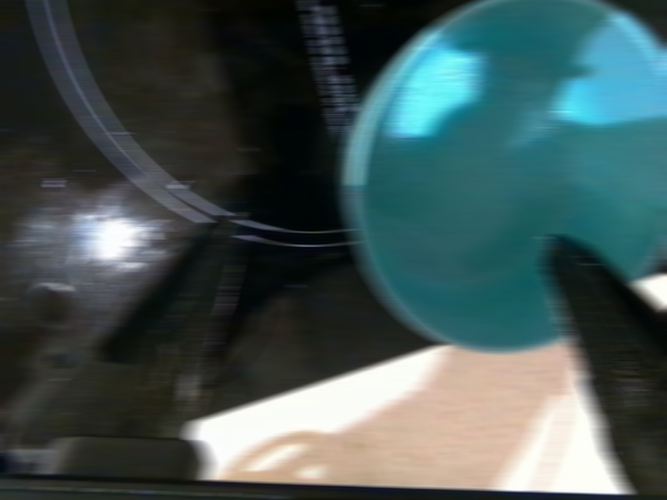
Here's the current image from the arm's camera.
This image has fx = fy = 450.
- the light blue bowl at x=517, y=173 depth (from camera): 17.9 cm
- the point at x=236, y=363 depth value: 20.0 cm
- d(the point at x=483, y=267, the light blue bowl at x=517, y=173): 4.0 cm
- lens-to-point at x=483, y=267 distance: 18.4 cm
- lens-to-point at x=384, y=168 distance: 17.5 cm
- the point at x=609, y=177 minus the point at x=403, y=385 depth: -5.7 cm
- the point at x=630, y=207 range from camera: 15.5 cm
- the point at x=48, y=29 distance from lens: 15.7 cm
